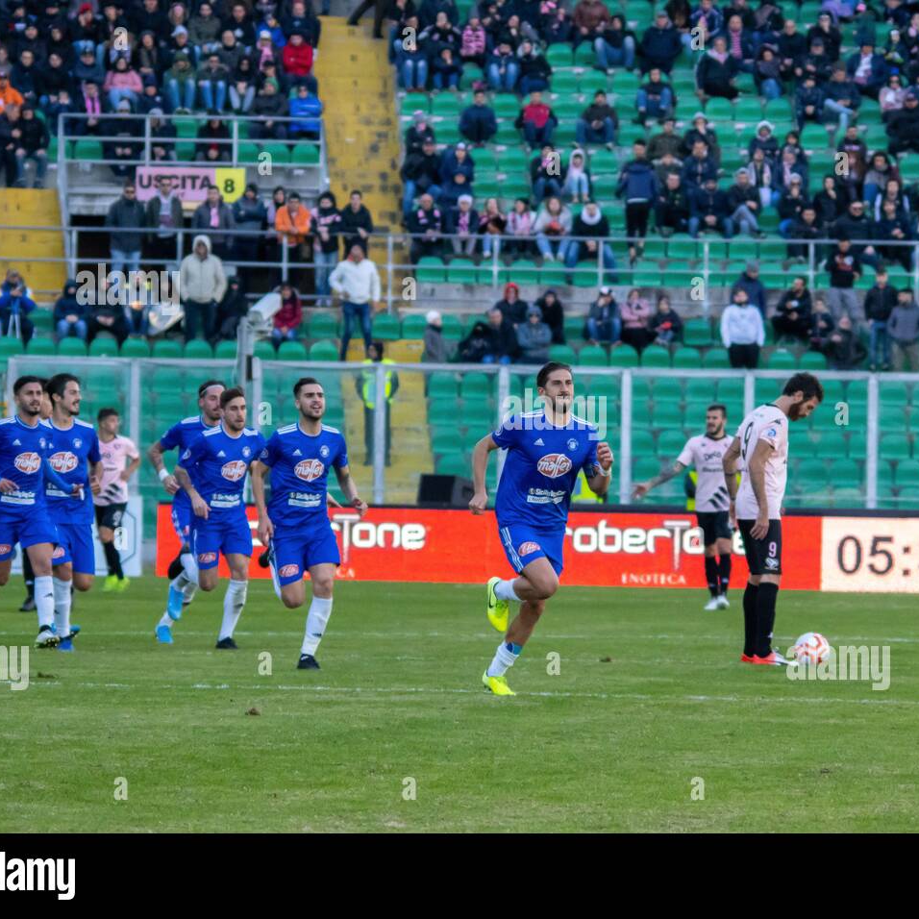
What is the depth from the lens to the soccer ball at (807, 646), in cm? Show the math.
Opposite edges: (789, 650), (831, 650)
Real span across the view ~ 33.0 cm
Span in the image = 831 - 789 = 42 px
Focal length ~ 2040 px
Depth = focal length * real span / span in the image = 2040 * 33.0 / 42 = 1602.9 cm
